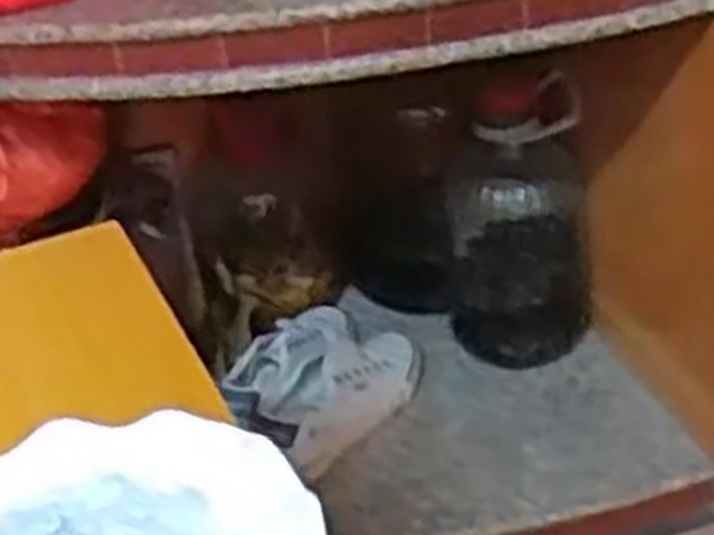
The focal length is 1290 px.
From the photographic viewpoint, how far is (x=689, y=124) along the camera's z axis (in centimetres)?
128.6

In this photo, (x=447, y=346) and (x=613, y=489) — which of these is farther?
(x=447, y=346)

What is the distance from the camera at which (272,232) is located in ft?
5.28

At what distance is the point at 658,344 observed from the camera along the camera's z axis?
1409mm

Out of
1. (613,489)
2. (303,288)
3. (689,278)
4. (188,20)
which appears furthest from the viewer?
(303,288)

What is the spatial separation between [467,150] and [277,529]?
95.0 centimetres

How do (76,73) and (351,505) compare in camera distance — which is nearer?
(76,73)

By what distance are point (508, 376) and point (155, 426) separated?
92.0 cm

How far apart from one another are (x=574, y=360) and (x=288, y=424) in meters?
0.35

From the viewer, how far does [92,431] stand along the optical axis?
0.56 m

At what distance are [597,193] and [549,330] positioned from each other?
0.563ft

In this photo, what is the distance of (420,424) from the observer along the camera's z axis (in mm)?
1369

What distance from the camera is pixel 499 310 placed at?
142.7cm

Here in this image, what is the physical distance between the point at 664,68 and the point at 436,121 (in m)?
0.27

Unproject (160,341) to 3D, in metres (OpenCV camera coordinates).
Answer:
(-0.099, 0.037, 0.655)

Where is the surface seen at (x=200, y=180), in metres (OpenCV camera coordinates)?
(-0.193, -0.107, 1.606)

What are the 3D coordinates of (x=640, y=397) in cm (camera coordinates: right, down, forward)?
(30.9, 14.2, 138.8)

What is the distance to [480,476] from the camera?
50.81 inches

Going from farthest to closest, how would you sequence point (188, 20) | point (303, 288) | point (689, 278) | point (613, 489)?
point (303, 288) → point (689, 278) → point (613, 489) → point (188, 20)

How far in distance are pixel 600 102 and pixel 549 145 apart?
7.5 cm

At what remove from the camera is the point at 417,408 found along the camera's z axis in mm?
1386

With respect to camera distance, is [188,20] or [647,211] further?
[647,211]

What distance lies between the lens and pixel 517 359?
4.741 feet
